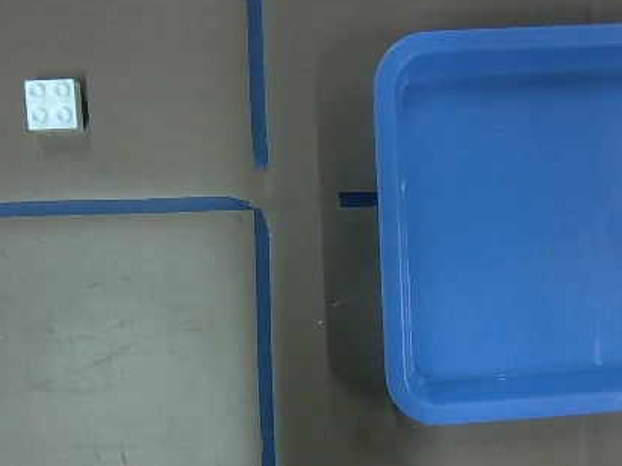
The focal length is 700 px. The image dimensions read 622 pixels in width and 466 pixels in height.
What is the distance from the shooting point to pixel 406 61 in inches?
18.57

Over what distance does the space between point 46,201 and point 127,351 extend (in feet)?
0.393

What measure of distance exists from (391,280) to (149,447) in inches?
8.40

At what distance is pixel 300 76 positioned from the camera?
49.8 cm

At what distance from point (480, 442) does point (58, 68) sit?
40.5 centimetres

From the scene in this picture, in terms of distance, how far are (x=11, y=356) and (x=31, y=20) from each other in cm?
23.3

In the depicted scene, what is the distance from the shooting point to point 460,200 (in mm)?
510

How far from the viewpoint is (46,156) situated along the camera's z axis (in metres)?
0.485

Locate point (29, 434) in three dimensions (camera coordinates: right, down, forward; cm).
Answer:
(-20.3, 14.5, 49.3)

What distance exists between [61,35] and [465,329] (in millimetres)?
351

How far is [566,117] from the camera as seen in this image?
1.686ft

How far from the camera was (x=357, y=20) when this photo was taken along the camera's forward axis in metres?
0.499

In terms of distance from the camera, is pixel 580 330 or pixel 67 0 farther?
pixel 580 330

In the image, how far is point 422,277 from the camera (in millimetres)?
510

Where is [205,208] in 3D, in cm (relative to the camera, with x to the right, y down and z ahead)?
(-7.5, -1.8, 49.6)

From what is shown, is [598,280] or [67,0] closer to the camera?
[67,0]

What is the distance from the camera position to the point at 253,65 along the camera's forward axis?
1.622ft

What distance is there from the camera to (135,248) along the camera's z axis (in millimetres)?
493

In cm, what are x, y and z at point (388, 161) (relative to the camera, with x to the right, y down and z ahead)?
(5.1, -4.8, 47.3)

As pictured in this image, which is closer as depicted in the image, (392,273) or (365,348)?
(392,273)

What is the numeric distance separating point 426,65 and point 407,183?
8.1cm
